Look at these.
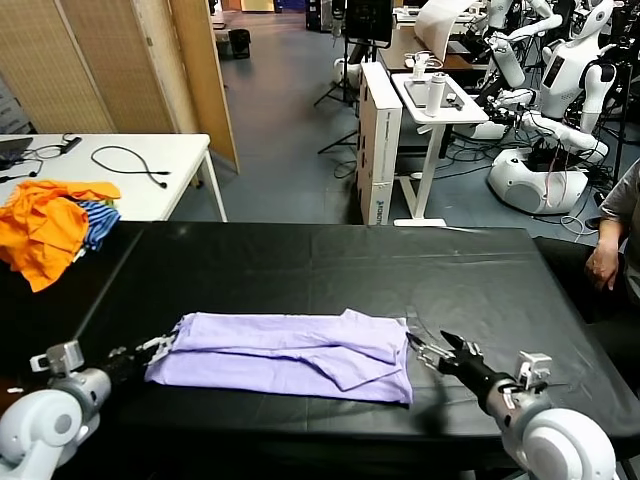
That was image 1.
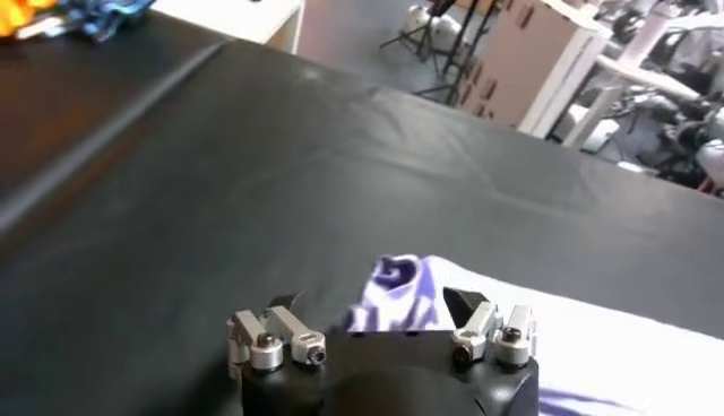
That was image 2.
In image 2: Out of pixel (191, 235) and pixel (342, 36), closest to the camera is pixel (191, 235).
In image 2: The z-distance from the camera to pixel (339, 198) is 34 cm.
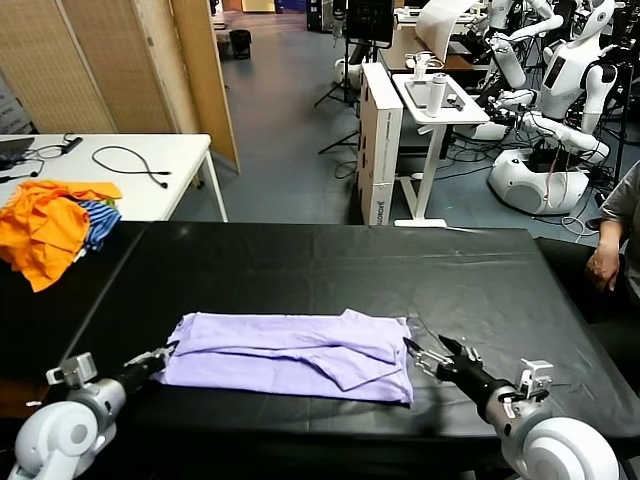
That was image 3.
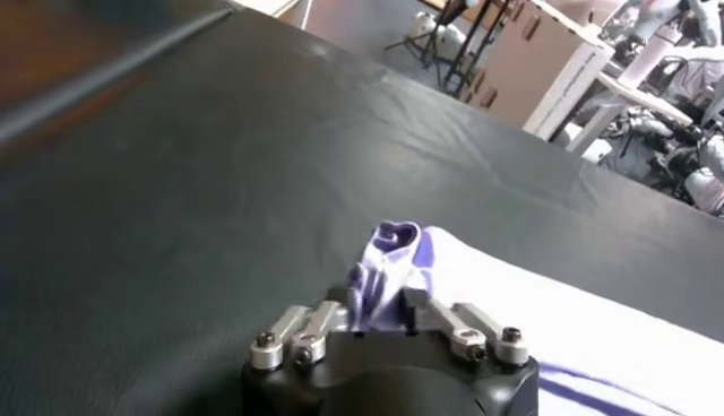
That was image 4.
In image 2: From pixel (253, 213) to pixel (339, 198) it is 8 cm.
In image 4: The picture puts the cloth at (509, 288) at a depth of 27 cm.
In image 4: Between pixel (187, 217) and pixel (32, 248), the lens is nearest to pixel (32, 248).
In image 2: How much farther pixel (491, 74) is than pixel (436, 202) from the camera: 127 cm.
